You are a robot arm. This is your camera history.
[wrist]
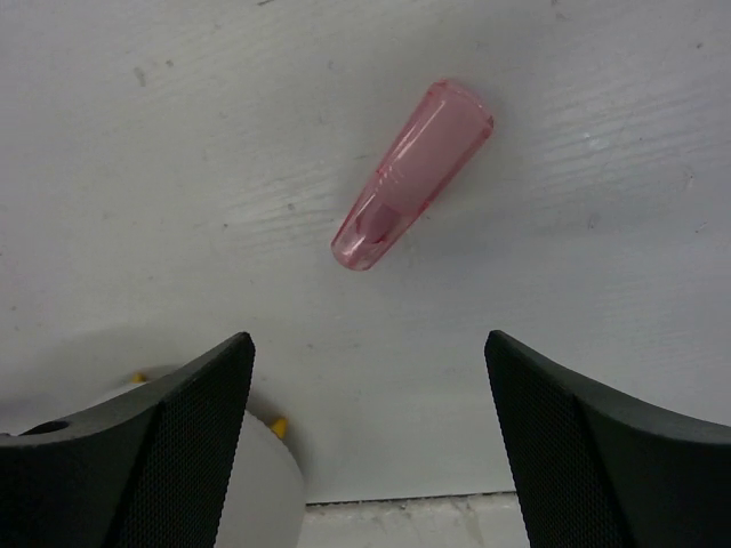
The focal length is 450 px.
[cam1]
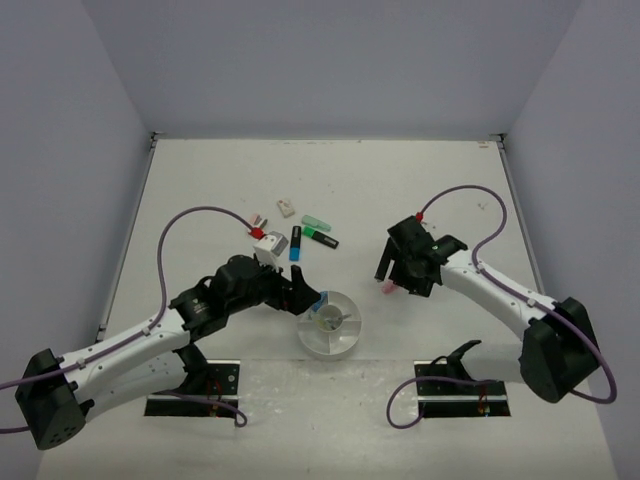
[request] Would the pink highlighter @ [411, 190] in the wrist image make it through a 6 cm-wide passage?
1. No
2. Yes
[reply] 2
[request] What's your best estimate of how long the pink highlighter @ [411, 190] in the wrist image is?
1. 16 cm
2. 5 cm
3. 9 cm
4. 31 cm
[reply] 3
